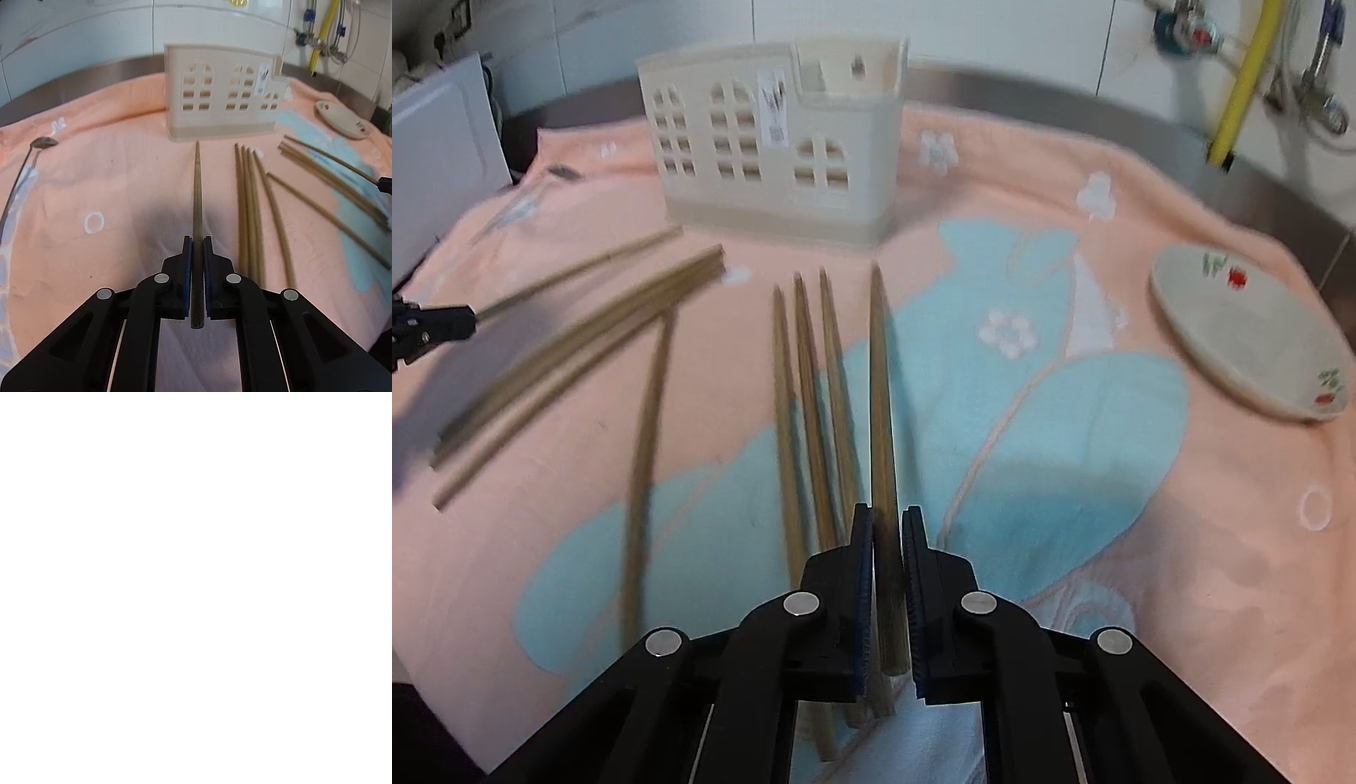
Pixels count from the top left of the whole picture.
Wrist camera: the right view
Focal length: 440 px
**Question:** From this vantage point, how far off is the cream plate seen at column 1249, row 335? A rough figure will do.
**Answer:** That's 24 cm.

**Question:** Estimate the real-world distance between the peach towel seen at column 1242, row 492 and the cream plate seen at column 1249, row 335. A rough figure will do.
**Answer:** Around 15 cm.

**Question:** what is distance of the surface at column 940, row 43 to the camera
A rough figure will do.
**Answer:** 30 cm or so.

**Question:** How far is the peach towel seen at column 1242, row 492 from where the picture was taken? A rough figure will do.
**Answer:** Depth: 17 cm.

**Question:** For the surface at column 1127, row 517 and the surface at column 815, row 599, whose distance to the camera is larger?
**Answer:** Looks like the surface at column 1127, row 517.

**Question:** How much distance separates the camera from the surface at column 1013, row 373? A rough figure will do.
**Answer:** Depth: 22 cm.

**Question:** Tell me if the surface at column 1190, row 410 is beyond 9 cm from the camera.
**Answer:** yep

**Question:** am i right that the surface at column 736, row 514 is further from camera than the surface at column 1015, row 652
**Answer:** yep

